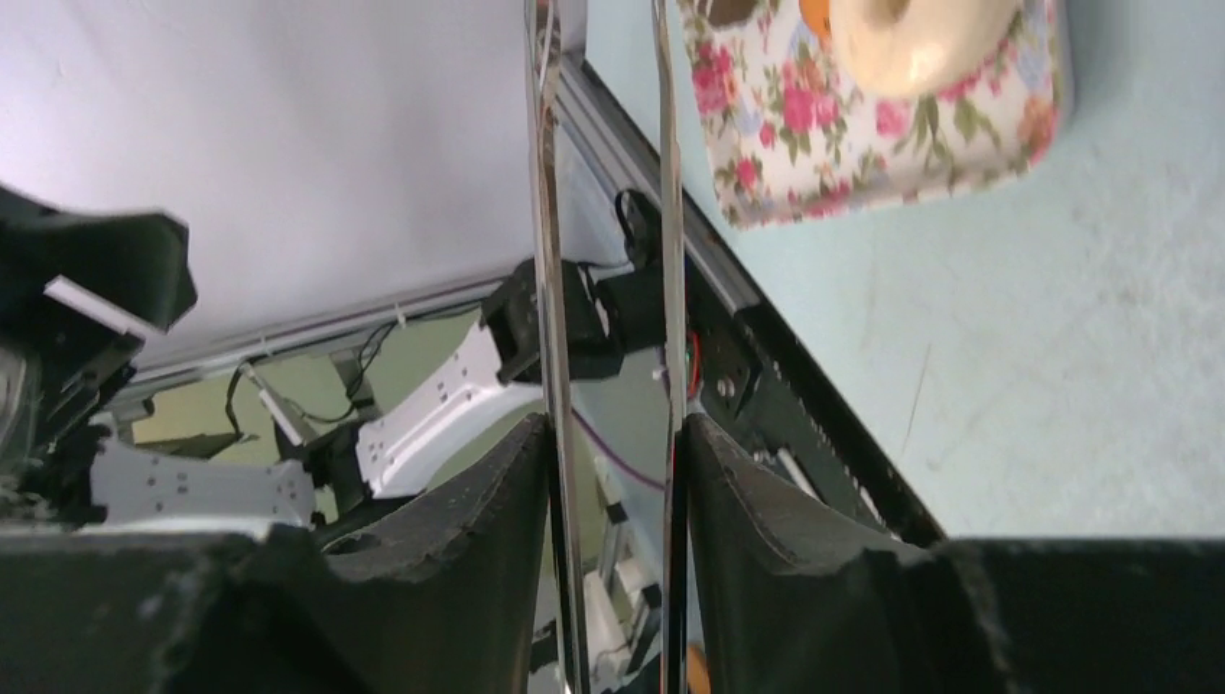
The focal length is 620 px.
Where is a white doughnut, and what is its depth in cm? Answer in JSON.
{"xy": [912, 44], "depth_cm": 20.3}
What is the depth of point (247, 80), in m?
0.537
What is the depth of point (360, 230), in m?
0.701
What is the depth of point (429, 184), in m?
0.690
